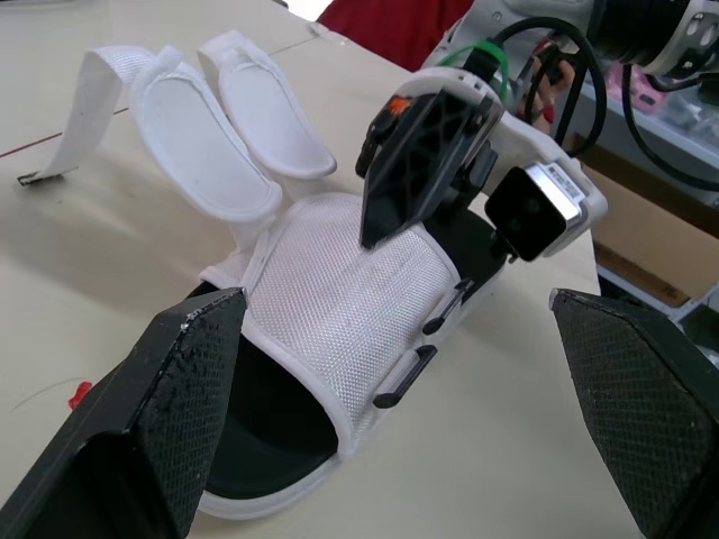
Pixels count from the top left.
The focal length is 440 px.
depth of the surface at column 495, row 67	0.219 meters.
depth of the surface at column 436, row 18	0.826 meters.
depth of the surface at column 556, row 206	0.203 meters.
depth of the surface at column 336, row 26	0.903 meters.
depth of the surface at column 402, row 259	0.204 meters.
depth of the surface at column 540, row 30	0.247 meters.
